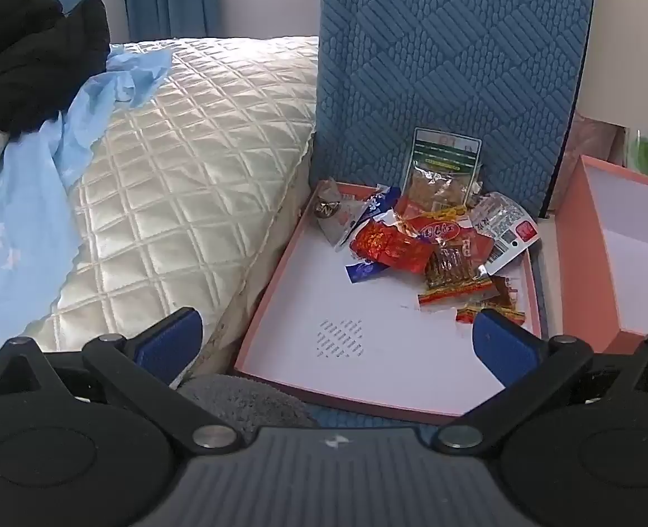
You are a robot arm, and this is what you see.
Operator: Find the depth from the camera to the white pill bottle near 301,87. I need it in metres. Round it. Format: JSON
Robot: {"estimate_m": null}
